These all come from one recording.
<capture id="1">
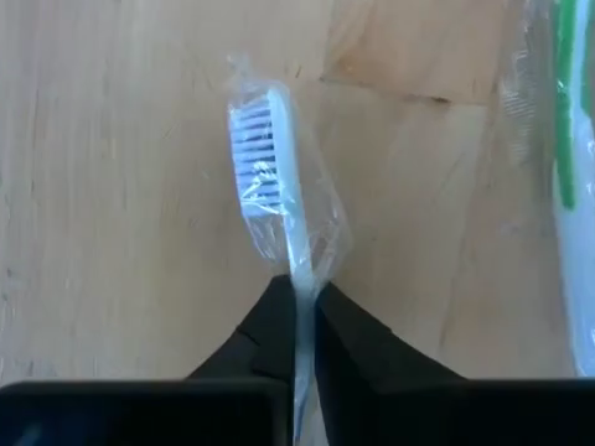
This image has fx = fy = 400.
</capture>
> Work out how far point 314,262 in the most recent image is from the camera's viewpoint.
9.8 cm
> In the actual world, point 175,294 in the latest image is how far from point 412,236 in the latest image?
5.8 cm
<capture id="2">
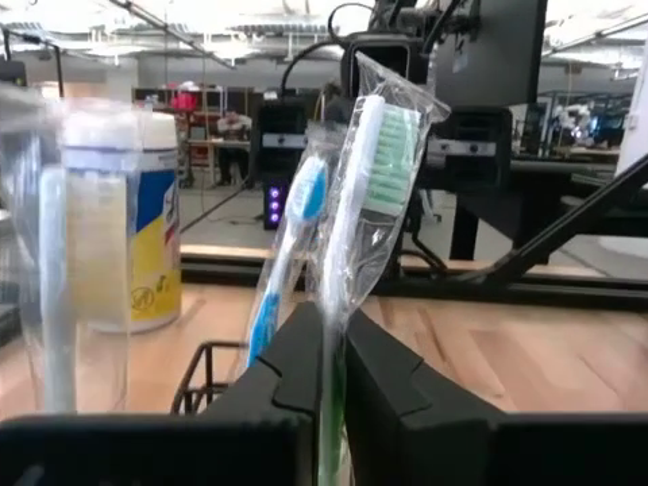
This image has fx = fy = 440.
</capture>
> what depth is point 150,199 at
40.5 cm
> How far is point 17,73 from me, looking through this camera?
354.2 cm
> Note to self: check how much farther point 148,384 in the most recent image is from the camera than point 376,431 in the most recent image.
27.6 cm
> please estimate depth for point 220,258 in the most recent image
61.7 cm
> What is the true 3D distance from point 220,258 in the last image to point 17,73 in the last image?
412.5 cm
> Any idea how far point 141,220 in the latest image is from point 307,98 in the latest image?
19.7 cm
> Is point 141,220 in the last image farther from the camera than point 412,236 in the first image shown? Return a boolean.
true
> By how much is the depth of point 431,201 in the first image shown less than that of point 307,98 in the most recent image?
23.6 cm
